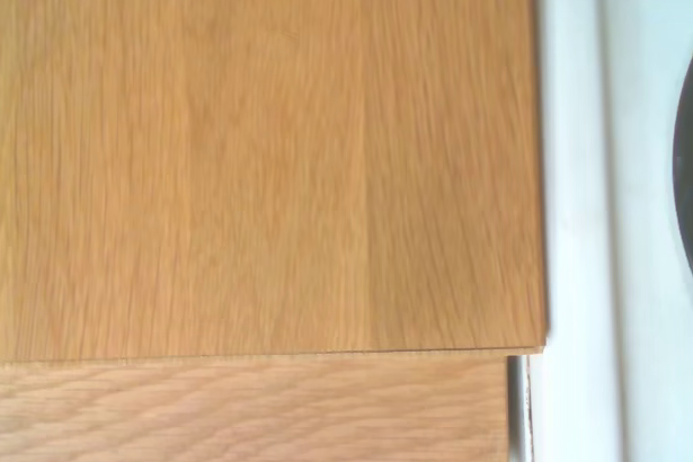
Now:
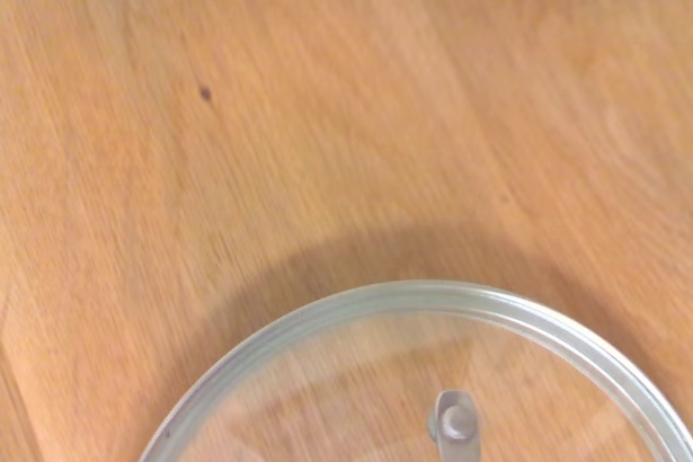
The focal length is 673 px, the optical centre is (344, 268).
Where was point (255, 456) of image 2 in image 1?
out of view
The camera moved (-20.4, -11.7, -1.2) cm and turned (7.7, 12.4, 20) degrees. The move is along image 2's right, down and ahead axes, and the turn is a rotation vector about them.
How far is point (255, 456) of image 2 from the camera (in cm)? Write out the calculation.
In image 1: out of view, so can't triangulate
Estimated depth ≈ 20.1 cm
